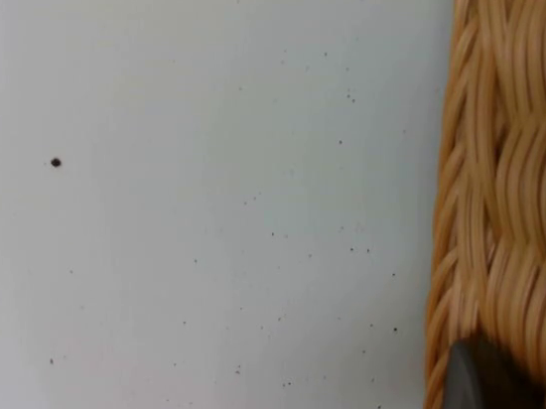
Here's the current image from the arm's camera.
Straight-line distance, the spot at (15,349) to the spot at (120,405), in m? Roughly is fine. About 0.03 m, straight-line.
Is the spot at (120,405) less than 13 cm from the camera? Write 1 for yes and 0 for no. 0
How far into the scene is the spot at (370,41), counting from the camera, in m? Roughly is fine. I'd estimate 0.19 m.
